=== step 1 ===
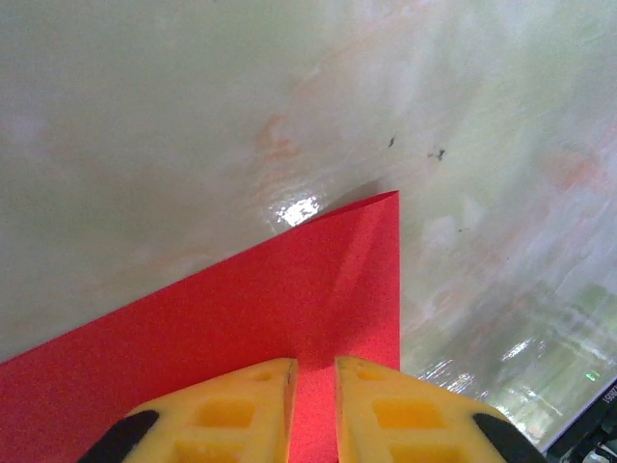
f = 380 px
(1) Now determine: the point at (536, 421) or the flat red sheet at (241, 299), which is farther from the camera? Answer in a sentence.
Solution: Ranking the point at (536, 421) and the flat red sheet at (241, 299) by depth, the farther comes out as the point at (536, 421).
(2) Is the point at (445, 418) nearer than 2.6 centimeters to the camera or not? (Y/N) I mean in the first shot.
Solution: N
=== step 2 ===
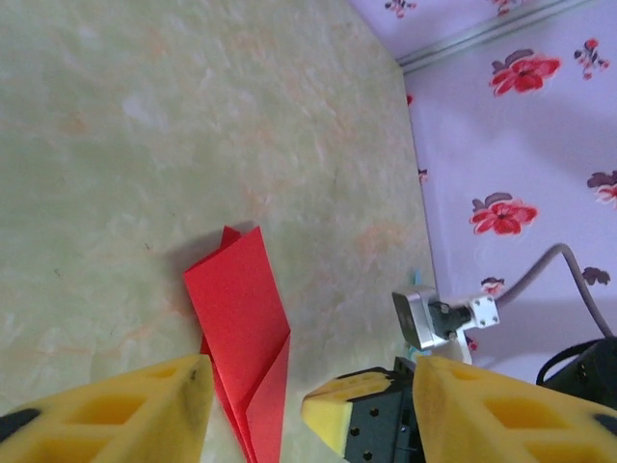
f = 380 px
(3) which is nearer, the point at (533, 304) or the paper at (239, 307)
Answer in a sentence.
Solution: In this photo, of the point at (533, 304) and the paper at (239, 307), the one closer to the camera is the paper at (239, 307).
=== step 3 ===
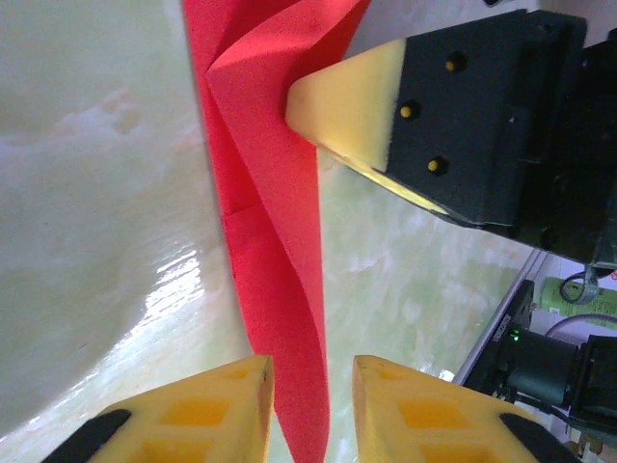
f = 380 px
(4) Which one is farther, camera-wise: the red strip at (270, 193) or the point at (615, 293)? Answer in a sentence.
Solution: Of the pair the red strip at (270, 193) and the point at (615, 293), the one farther out is the point at (615, 293).
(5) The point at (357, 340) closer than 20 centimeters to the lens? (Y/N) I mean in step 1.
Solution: Y
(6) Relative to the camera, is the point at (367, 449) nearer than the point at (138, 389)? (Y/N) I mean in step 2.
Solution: N
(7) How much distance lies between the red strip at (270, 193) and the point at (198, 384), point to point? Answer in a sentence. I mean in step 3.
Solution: distance from the red strip at (270, 193) to the point at (198, 384) is roughly 6.6 centimeters
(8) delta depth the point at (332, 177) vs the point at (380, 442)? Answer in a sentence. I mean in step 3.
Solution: The camera's distance to the point at (332, 177) is greater than its distance to the point at (380, 442) by 9.1 centimeters.
